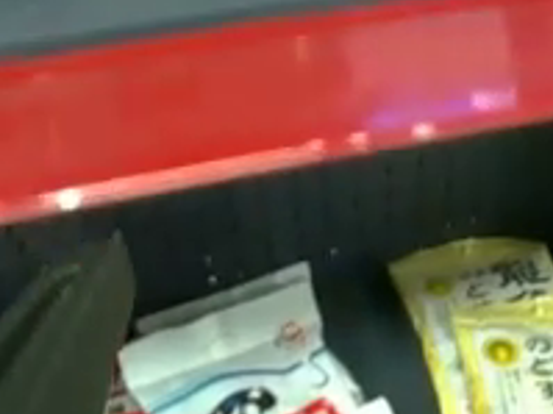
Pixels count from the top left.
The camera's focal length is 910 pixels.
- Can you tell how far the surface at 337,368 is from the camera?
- 62.5 centimeters
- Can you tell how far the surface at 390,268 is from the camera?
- 73.1 centimeters
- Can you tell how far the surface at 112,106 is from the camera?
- 25.4 centimeters
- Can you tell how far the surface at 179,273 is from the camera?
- 70.1 centimeters
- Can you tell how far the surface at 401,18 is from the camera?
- 25.9 centimeters
